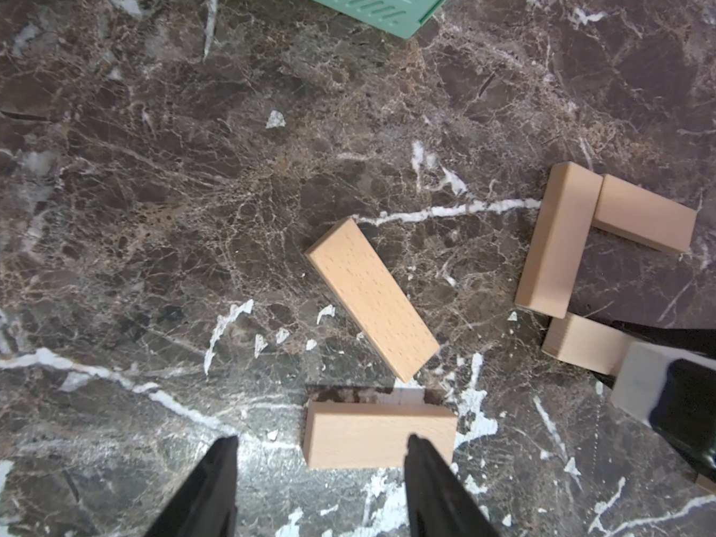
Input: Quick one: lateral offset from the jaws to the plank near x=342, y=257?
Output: 0.4 inches right.
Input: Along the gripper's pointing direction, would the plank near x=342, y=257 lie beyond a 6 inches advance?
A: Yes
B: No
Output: B
